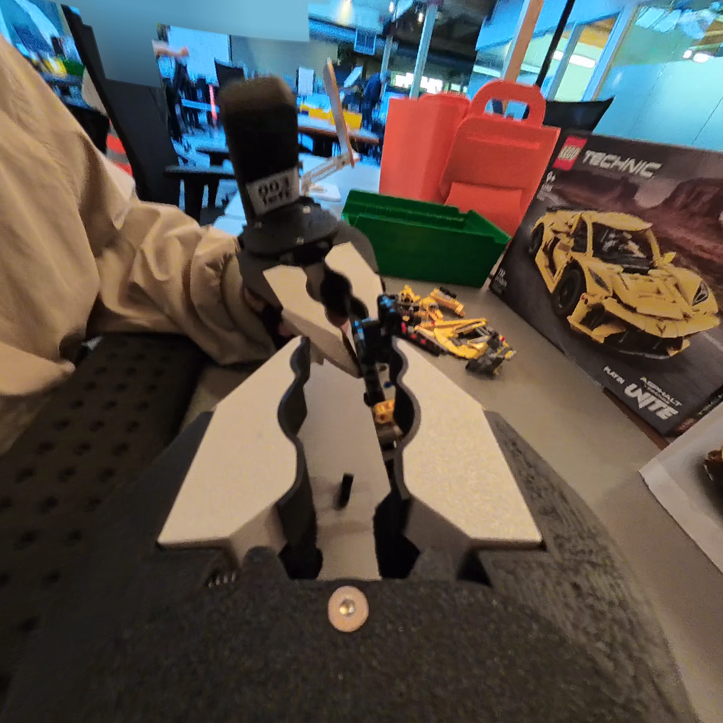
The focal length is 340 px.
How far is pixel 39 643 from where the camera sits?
46mm

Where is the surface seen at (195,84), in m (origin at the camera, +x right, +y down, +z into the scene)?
(-2.119, -3.514, 4.421)

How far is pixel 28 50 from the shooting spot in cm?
271.8

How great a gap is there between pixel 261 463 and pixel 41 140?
371 millimetres

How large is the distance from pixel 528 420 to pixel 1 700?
1.391 feet

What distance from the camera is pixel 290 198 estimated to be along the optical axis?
26.6 cm

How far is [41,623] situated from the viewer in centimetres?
15.2

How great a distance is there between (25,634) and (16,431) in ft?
0.52

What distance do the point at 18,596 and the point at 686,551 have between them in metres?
0.46

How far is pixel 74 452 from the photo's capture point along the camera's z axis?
0.23 meters

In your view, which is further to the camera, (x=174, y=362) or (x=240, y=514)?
(x=174, y=362)

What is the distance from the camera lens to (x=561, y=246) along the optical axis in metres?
0.53

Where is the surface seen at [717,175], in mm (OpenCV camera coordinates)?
(366, -190, 365)

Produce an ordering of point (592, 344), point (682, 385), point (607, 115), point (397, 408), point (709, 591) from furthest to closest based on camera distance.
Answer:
point (607, 115)
point (592, 344)
point (682, 385)
point (709, 591)
point (397, 408)

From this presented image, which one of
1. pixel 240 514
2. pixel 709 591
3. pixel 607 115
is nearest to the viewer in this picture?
pixel 240 514

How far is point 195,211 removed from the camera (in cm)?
114.7

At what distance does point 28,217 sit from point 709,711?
21.98 inches

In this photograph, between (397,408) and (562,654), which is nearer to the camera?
(562,654)

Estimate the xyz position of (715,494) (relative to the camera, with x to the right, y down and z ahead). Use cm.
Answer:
(29.0, 11.0, 27.8)

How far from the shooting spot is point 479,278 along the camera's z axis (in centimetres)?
66.5

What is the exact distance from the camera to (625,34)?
4391mm

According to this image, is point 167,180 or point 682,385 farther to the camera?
point 167,180

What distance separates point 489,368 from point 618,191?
28.5cm
